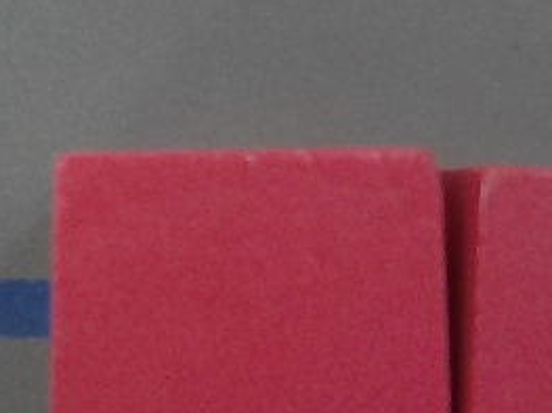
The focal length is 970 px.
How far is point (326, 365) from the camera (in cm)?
12.1
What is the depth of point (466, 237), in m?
0.125
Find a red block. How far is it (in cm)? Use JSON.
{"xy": [250, 328], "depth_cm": 12.1}
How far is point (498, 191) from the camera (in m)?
0.123
